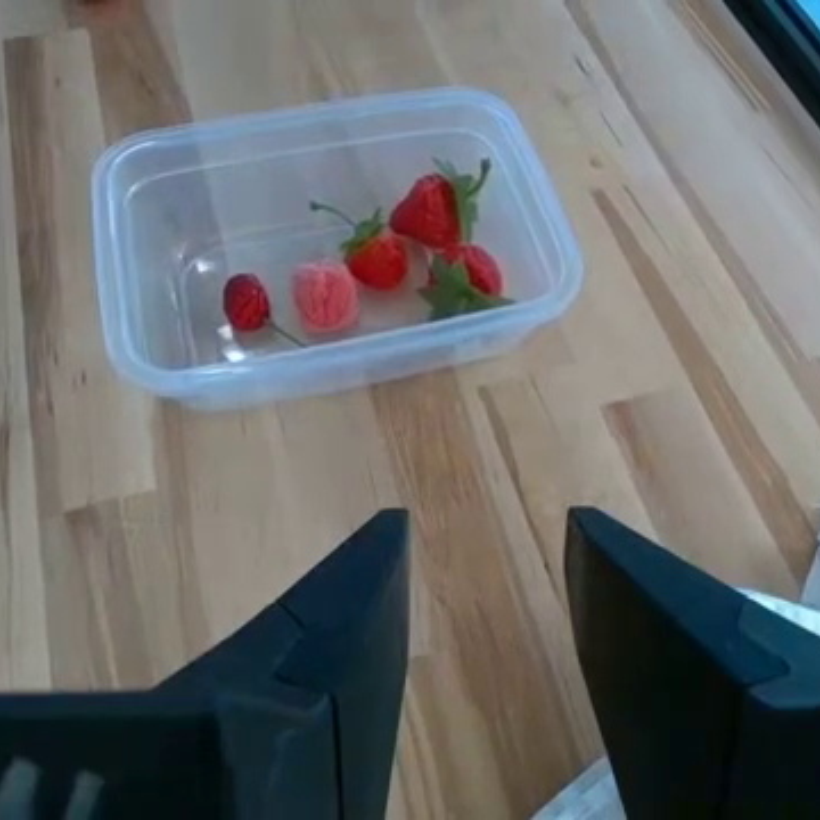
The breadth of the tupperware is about 4.7 in.
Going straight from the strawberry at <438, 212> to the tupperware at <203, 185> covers 4.0 in.
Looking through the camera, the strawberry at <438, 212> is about 13.1 in away.
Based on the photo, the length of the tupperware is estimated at 7.1 in.
